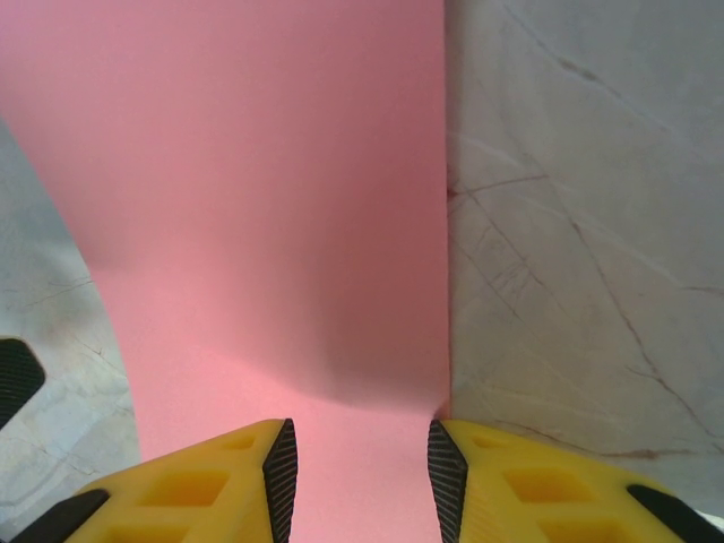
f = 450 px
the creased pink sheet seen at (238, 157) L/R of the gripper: left
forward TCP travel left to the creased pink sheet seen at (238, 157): 18 millimetres
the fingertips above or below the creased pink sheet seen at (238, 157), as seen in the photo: below
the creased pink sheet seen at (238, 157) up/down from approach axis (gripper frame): 55 millimetres up
